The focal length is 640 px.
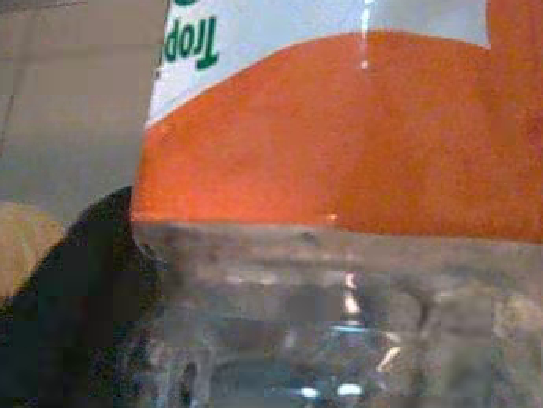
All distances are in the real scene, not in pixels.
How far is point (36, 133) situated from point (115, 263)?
2.863ft

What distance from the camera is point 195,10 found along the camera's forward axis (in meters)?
0.07

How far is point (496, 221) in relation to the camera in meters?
0.06

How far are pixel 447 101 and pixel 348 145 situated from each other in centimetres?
1.0

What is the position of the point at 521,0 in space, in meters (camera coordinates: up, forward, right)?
(0.020, 0.062, 0.025)

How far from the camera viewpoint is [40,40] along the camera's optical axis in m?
0.94

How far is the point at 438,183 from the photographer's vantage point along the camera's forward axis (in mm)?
60

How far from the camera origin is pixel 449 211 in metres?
0.06

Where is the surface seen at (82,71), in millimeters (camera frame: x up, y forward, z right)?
(184, 905, -264)

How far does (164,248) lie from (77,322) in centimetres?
1.2

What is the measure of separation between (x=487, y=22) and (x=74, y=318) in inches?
1.95

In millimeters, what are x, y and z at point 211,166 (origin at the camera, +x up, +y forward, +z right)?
(4, 67, -6)

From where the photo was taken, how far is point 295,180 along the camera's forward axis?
0.203 feet

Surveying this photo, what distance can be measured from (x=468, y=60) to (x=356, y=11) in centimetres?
1.2

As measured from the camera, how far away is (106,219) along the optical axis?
0.08 m

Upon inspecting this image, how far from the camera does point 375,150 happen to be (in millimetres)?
60

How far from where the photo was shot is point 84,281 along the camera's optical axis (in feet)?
0.22

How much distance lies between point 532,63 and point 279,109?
25 millimetres
